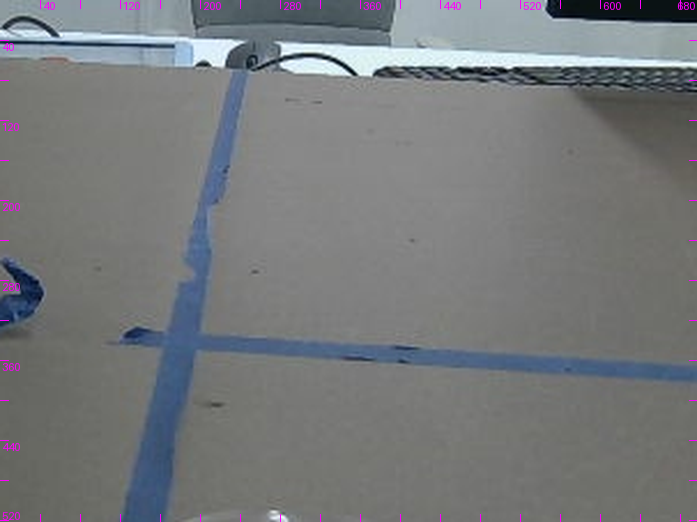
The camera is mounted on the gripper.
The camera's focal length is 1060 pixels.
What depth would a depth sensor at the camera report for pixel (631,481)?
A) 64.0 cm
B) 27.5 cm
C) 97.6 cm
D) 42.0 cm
B

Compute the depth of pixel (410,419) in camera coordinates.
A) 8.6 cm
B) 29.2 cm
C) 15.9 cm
B

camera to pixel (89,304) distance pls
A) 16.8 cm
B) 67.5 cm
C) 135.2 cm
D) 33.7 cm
D

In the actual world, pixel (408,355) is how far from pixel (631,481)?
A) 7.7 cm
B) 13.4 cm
A

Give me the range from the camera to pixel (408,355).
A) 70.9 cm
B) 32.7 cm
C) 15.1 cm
B

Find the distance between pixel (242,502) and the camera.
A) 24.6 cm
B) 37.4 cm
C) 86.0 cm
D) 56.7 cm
A

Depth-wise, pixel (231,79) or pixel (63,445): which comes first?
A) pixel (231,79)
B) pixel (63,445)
B

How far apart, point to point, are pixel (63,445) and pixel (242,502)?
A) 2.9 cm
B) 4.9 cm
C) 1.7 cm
B

